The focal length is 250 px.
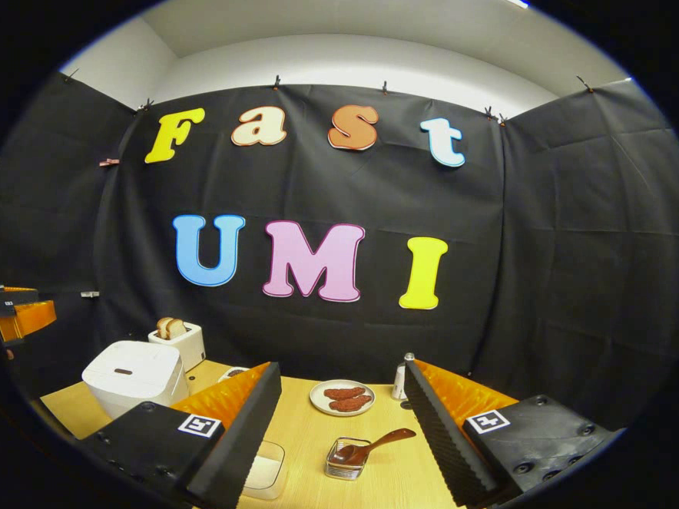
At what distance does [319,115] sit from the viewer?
0.93m

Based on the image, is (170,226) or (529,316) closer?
(529,316)

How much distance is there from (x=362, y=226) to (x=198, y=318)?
0.80 meters

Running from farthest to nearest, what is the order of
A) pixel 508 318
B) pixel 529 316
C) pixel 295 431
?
pixel 508 318
pixel 529 316
pixel 295 431

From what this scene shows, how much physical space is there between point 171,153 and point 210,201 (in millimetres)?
387

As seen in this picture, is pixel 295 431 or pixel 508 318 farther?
pixel 508 318

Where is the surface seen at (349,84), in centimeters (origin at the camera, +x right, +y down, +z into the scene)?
(4.8, -100.3, 100.7)

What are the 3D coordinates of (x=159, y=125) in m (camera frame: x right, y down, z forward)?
(-0.939, -0.762, 0.854)

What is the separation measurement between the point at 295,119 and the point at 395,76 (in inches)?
29.13

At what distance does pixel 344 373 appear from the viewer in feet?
2.92

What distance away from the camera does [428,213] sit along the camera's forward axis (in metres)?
0.94

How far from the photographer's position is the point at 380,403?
2.063 feet

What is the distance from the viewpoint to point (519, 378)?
0.63 metres

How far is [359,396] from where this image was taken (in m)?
0.65

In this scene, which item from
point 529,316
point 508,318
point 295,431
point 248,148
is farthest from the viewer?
point 248,148

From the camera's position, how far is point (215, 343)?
0.90 meters

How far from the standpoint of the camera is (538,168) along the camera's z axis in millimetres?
749

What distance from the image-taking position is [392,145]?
0.96 metres

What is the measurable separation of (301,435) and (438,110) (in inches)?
61.85

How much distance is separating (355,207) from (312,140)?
371mm

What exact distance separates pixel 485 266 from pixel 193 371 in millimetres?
1253

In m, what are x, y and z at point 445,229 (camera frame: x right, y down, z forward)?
(0.430, -0.113, 0.939)

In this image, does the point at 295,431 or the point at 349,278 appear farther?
the point at 349,278
